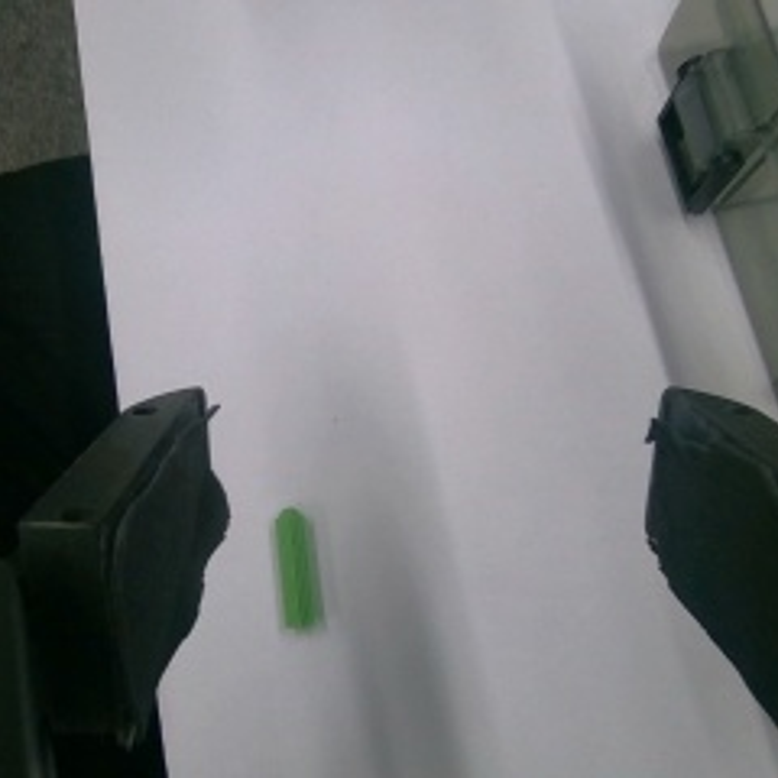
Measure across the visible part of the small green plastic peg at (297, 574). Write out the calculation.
Real size ≈ 2.6 cm
Opposite edges: (291, 506), (302, 629)
Apparent size = √((302 − 291)² + (629 − 506)²) = 123 px
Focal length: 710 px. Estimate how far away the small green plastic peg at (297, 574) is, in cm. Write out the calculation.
Distance from the camera = focal length × real size ÷ apparent size = 710 × 2.6 ÷ 123 = 15.0 cm
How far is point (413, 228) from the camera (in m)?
0.175
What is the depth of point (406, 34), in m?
0.188
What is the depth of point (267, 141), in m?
0.182
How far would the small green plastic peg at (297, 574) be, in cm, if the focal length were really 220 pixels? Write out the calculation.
Distance from the camera = focal length × real size ÷ apparent size = 220 × 2.6 ÷ 123 = 4.7 cm
